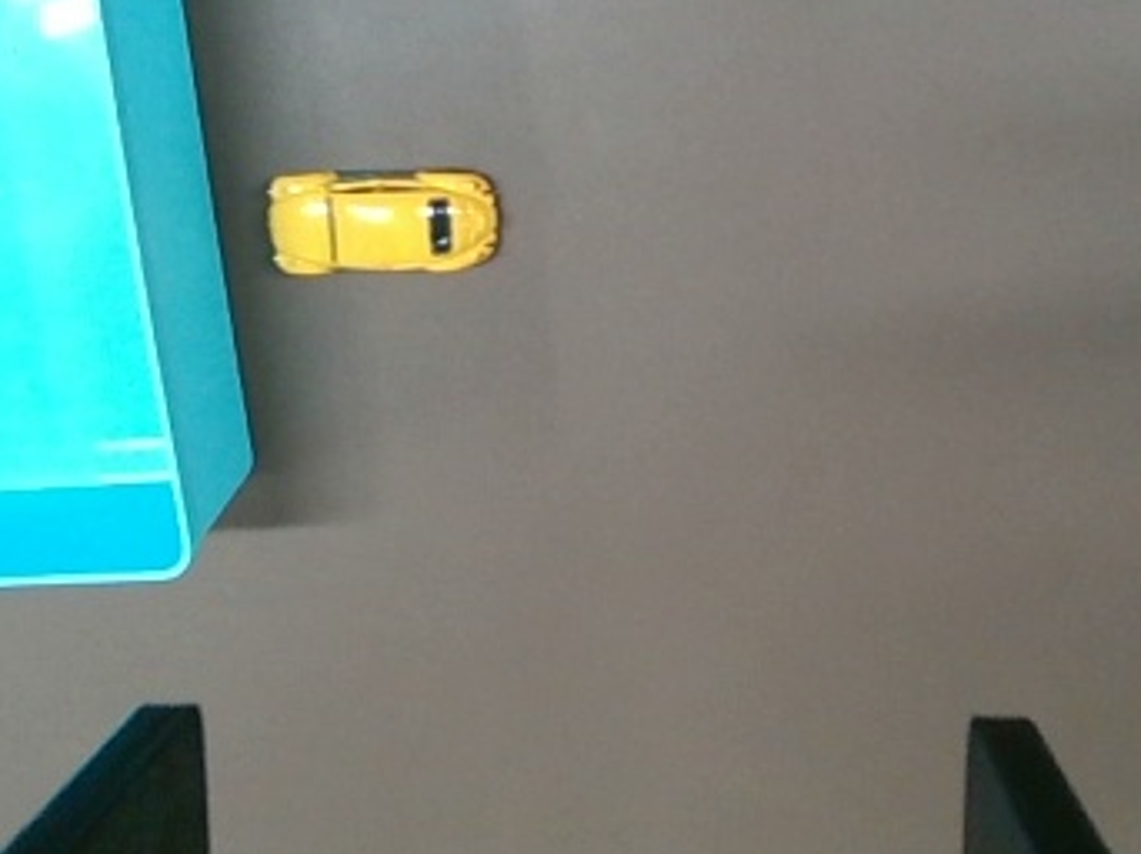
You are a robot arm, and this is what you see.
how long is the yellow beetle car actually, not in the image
I'd put the yellow beetle car at 106 millimeters.
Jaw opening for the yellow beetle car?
Somewhere near 45 millimeters.
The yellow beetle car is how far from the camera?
The depth is 595 millimeters.
